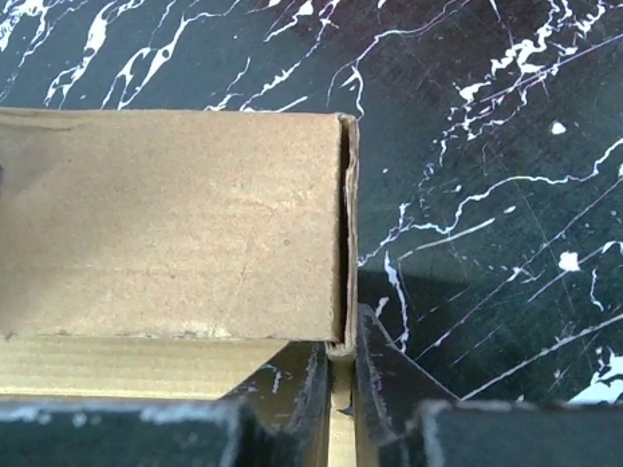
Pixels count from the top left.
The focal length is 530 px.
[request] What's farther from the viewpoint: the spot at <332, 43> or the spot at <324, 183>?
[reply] spot at <332, 43>
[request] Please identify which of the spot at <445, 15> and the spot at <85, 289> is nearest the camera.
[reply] spot at <85, 289>
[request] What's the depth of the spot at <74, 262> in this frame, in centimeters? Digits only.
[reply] 10.2
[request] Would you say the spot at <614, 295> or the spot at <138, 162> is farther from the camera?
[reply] spot at <614, 295>
